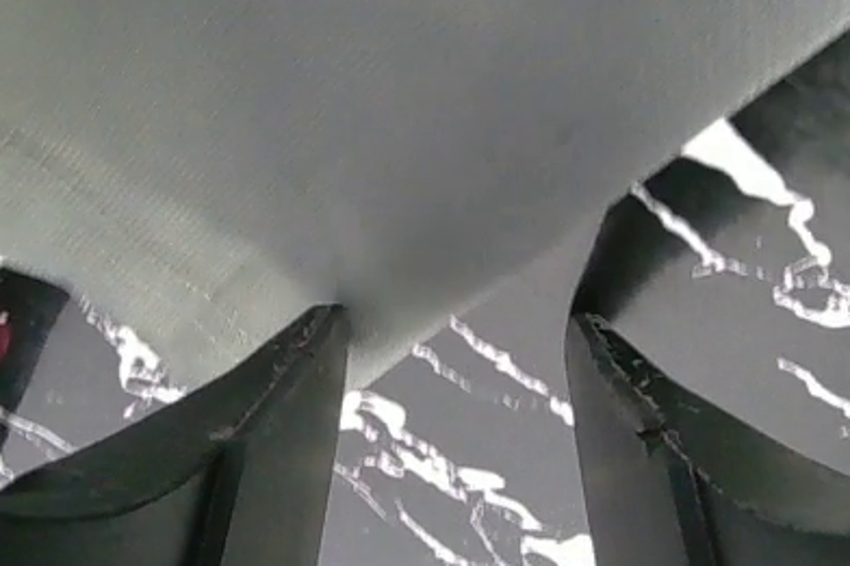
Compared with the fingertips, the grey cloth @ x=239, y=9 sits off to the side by three centimetres to the left.
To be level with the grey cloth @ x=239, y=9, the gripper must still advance two centimetres.
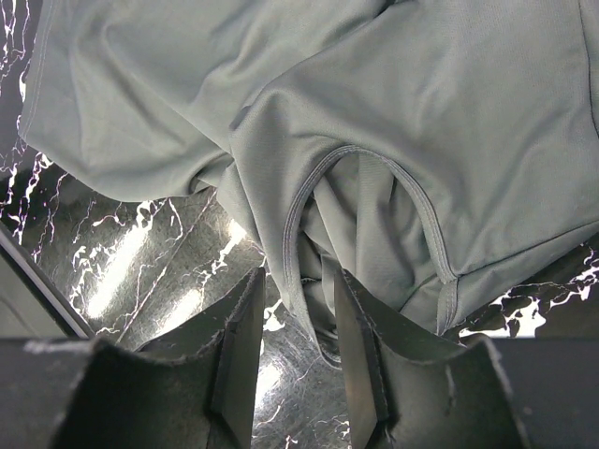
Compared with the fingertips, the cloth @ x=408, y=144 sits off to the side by eight centimetres to the right.
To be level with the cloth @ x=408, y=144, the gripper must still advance thirteen centimetres.
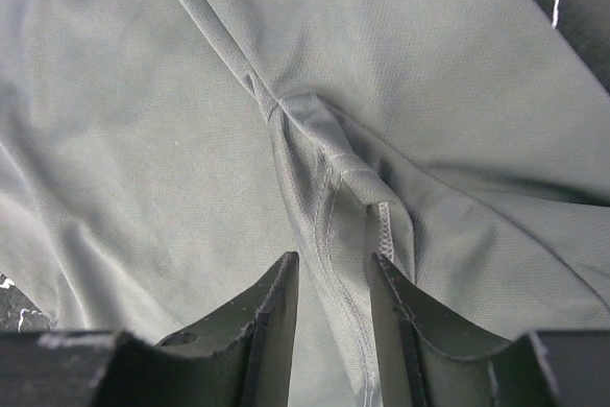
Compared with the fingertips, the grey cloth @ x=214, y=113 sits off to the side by six centimetres to the left.
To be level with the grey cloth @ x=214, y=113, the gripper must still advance eight centimetres.
